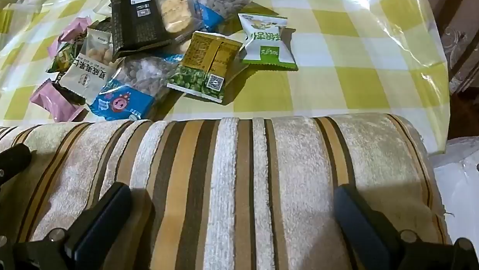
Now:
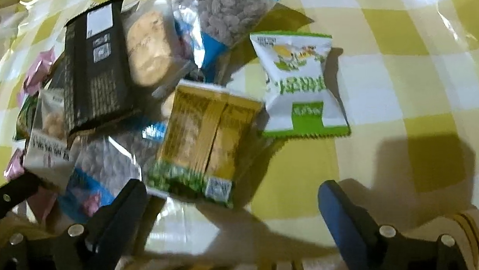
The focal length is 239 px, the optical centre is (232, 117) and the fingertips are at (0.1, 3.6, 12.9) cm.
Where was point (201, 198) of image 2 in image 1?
[203, 90]
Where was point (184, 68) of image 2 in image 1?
[198, 24]
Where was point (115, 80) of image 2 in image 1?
[154, 26]
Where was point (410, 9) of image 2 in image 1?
[349, 11]
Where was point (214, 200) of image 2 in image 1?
[211, 91]
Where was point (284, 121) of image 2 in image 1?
[255, 56]
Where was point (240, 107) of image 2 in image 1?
[230, 44]
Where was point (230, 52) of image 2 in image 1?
[225, 24]
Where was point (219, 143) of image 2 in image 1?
[218, 57]
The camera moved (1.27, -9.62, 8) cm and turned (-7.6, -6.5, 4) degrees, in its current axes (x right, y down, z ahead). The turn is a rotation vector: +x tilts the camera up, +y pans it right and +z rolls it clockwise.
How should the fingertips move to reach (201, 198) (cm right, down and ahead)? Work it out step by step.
In image 1: (203, 90)
Lens distortion: small
With the camera's turn undone = (203, 90) rotated by (7.6, 6.5, -4) degrees = (227, 59)
Disparity in y = 59 − 198 = -139 px
Pixels from centre = 59 − 117 = -58 px
Depth = (focal length × move down − pixels from centre × move ahead) ÷ disparity = (239 × (-9.62) − (-58) × 8) ÷ (-139) = (-2299.18 − (-464)) ÷ (-139) = -1835.18 ÷ (-139) = 13.2 cm
Right of the camera ≈ -1.8 cm
Down from the camera ≈ 4.7 cm
Offset = (right, down, depth) − fingertips = (-1.8, 4.7, 13.2) − (0.1, 3.6, 12.9) = (-1.9, 1.1, 0.3) cm
If I closed now, would that point be between the fingertips? maybe
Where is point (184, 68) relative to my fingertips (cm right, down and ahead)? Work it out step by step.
In image 1: (198, 24)
Lens distortion: too large to triangulate
Depth ≈ 14.8 cm
Right of the camera = (x − centre x) × depth ÷ focal length = (184 − 232) × 14.8 ÷ 239 = -3.0 cm
Down from the camera = (y − centre y) × depth ÷ focal length = (68 − 117) × 14.8 ÷ 239 = -3.0 cm
Offset = (right, down, depth) − fingertips = (-3.0, -3.0, 14.8) − (0.1, 3.6, 12.9) = (-3.1, -6.6, 1.9) cm
If I closed now, would that point be between the fingertips? no
